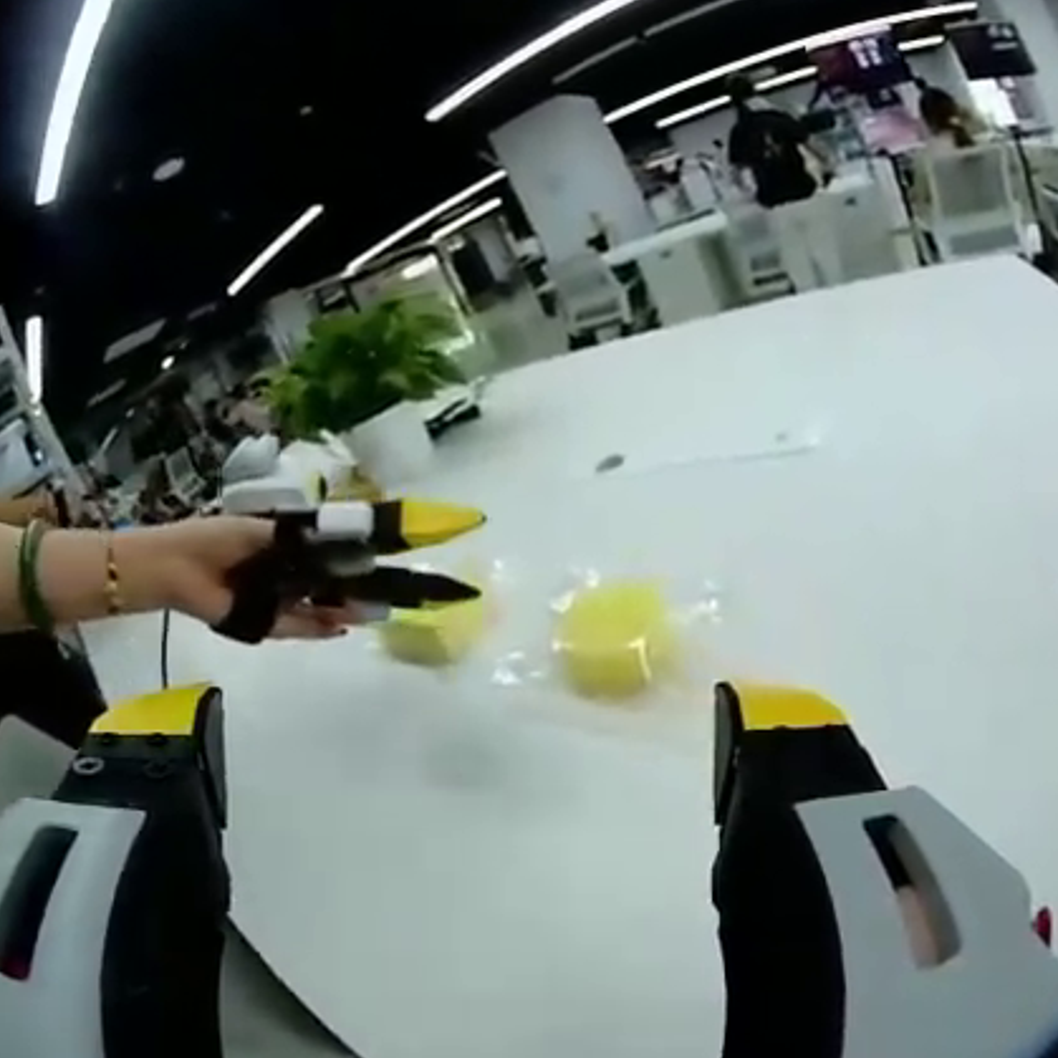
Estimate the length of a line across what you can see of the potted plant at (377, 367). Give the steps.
True size ≈ 26.4 cm
Edges: (342, 436), (410, 303)
Size in the image = √((410 - 342)² + (436 - 303)²) = 149 px
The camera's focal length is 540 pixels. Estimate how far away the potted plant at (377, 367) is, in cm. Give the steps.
Distance from the camera = focal length · true size / size in the image = 540 · 26.4 / 149 = 95.7 cm
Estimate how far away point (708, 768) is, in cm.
23.1
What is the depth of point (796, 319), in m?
0.754
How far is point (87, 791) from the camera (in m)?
0.061
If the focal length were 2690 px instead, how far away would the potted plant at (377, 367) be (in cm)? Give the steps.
Distance from the camera = focal length · true size / size in the image = 2690 · 26.4 / 149 = 476.6 cm
